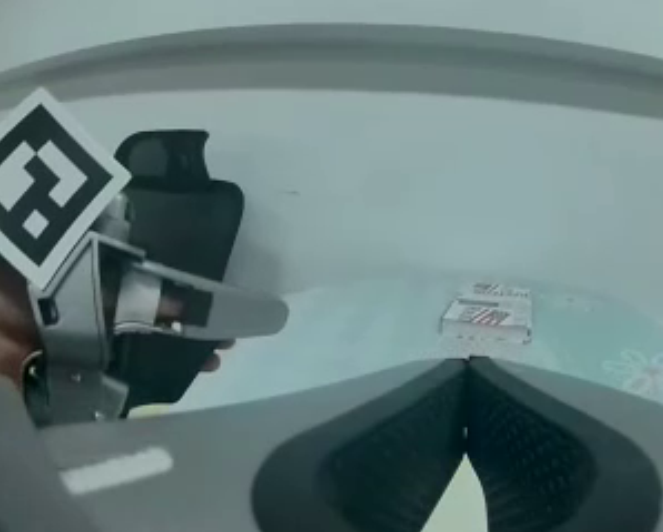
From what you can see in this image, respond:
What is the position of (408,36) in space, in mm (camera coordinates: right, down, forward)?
(186, -697, 872)

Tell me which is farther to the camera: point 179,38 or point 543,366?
point 179,38

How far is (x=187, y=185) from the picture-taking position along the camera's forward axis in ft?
3.410

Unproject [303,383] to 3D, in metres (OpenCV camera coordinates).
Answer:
(-0.045, 0.171, 0.516)

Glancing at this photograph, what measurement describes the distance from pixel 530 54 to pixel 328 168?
2.536 ft

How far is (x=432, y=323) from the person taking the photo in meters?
0.688

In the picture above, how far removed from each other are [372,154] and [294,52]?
0.465 meters

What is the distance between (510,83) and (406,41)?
37.3 centimetres

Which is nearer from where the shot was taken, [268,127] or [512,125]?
[512,125]

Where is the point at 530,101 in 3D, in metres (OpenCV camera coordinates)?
(0.608, -0.530, 0.855)

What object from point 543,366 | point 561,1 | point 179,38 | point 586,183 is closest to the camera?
point 543,366

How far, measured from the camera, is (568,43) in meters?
0.666

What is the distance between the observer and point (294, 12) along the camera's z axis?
0.893m

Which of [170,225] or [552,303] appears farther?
[170,225]

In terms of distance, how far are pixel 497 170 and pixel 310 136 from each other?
62.8 centimetres

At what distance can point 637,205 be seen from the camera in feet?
2.607

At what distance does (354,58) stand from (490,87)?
46.9 cm

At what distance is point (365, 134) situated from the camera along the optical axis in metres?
1.045

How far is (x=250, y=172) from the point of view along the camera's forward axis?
119.4 cm

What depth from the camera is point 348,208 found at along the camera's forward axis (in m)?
1.103

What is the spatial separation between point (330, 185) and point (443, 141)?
1.303 ft

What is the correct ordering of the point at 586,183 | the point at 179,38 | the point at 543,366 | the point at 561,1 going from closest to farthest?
the point at 543,366 < the point at 561,1 < the point at 586,183 < the point at 179,38

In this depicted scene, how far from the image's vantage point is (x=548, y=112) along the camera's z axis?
2.763 ft
